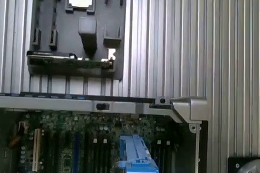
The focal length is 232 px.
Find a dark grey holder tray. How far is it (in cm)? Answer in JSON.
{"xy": [78, 26], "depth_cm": 37.9}
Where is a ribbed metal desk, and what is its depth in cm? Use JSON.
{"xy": [216, 43], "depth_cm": 55.1}
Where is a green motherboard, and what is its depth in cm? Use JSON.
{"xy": [81, 155], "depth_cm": 49.2}
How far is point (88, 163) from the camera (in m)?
0.49
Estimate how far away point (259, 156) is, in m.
0.56
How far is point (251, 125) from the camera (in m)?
0.56
